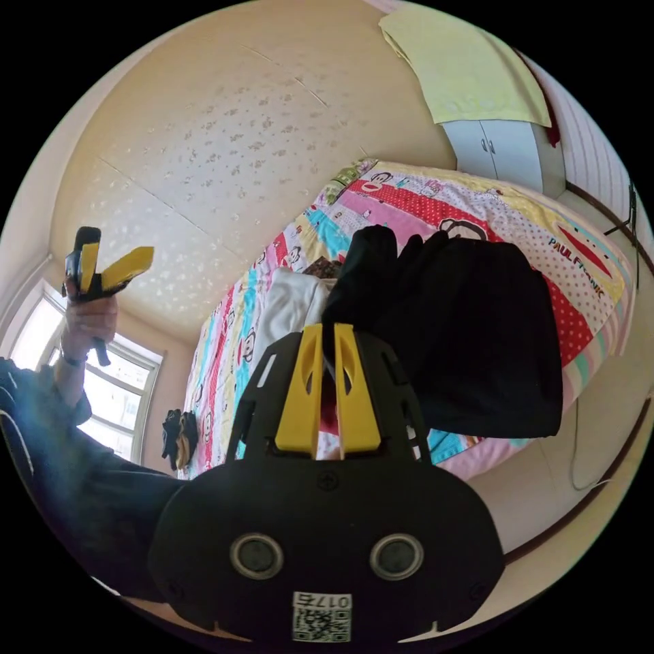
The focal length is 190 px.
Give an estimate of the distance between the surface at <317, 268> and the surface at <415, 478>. roughly 508 millimeters
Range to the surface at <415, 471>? roughly 45 millimeters
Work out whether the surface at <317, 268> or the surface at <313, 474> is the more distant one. the surface at <317, 268>
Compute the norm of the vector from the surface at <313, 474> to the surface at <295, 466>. roughly 6 millimeters
